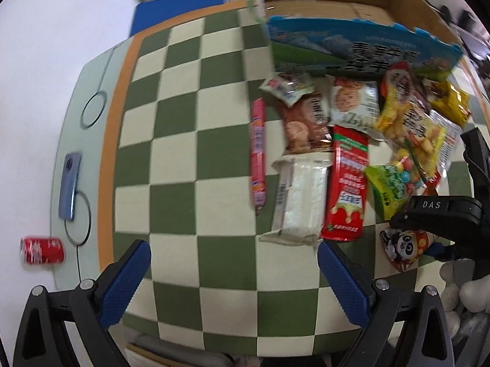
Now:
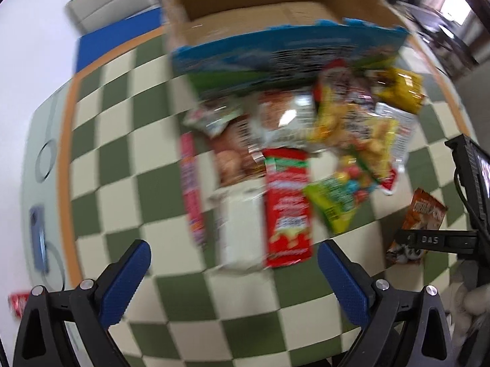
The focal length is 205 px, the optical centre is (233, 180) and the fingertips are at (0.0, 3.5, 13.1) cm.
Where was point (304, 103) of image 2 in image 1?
[371, 94]
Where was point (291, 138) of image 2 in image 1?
[356, 122]
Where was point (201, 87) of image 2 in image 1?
[282, 59]
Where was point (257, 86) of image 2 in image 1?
[330, 70]
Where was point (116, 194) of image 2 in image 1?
[172, 147]
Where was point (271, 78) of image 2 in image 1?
[344, 66]
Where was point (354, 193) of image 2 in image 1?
[406, 183]
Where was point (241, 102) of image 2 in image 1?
[314, 82]
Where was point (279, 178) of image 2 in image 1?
[344, 155]
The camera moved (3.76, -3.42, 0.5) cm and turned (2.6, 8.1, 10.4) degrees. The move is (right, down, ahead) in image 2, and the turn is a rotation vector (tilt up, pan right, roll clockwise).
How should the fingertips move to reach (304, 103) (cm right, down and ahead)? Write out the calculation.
Same point in image 1: (371, 94)
Lens distortion: too large to triangulate
Estimated depth ≈ 21.8 cm
Right of the camera ≈ 8.3 cm
Down from the camera ≈ -9.0 cm
Offset = (right, down, depth) − fingertips = (8.3, -9.0, 21.8) − (0.0, 3.5, 13.1) = (8.3, -12.5, 8.7) cm
Between the fingers? no
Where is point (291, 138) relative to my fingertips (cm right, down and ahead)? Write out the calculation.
Same point in image 1: (356, 122)
Lens distortion: too large to triangulate
Estimated depth ≈ 21.5 cm
Right of the camera ≈ 6.3 cm
Down from the camera ≈ -4.5 cm
Offset = (right, down, depth) − fingertips = (6.3, -4.5, 21.5) − (0.0, 3.5, 13.1) = (6.3, -8.0, 8.4) cm
Between the fingers? no
